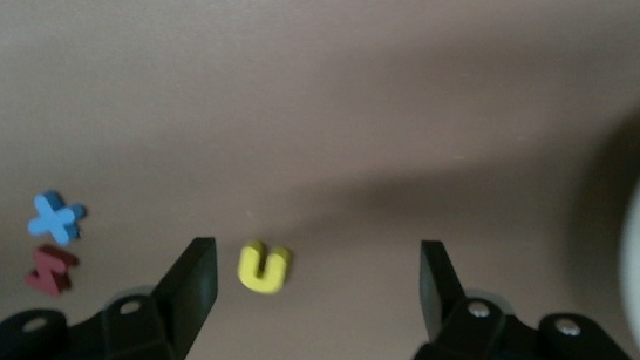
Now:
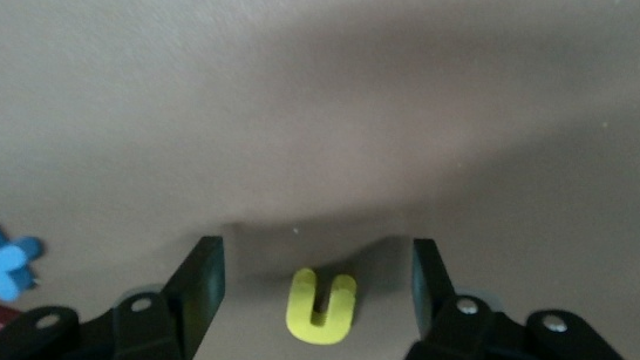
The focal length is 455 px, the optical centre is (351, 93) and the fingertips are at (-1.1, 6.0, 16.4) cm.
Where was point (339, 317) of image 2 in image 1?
[274, 274]
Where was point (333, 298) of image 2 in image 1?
[271, 261]
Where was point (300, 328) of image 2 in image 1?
[247, 280]
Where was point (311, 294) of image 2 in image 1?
[257, 257]
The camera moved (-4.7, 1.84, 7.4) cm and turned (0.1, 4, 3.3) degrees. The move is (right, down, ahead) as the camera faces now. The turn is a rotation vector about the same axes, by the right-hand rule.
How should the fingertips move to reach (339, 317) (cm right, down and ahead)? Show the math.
Match in image 1: (274, 274)
Lens distortion: small
Corrected for the turn = (274, 274) rotated by (-0.1, -4, -3.3) degrees = (252, 283)
Disparity in x = 252 − 339 = -87 px
Pixels from centre = 252 − 351 = -99 px
Depth = (focal length × move right − pixels from centre × move ahead) / disparity = (455 × (-4.7) − (-99) × 7.4) / (-87) = (-2138.5 − (-732.6)) / (-87) = -1405.9 / (-87) = 16.2 cm
Right of the camera = (x − centre x) × depth / focal length = (339 − 351) × 16.2 / 455 = -0.4 cm
Down from the camera = (y − centre y) × depth / focal length = (317 − 93) × 16.2 / 455 = 8.0 cm
Offset = (right, down, depth) − fingertips = (-0.4, 8.0, 16.2) − (-1.1, 6.0, 16.4) = (0.7, 2.0, -0.2) cm
Between the fingers? no
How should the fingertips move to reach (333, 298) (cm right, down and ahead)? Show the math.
Match in image 1: (271, 261)
Lens distortion: small
Corrected for the turn = (271, 261) rotated by (-0.1, -4, -3.3) degrees = (248, 270)
Disparity in x = 248 − 333 = -85 px
Pixels from centre = 248 − 351 = -103 px
Depth = (focal length × move right − pixels from centre × move ahead) / disparity = (455 × (-4.7) − (-103) × 7.4) / (-85) = (-2138.5 − (-762.2)) / (-85) = -1376.3 / (-85) = 16.2 cm
Right of the camera = (x − centre x) × depth / focal length = (333 − 351) × 16.2 / 455 = -0.6 cm
Down from the camera = (y − centre y) × depth / focal length = (298 − 93) × 16.2 / 455 = 7.3 cm
Offset = (right, down, depth) − fingertips = (-0.6, 7.3, 16.2) − (-1.1, 6.0, 16.4) = (0.5, 1.3, -0.2) cm
Between the fingers? maybe
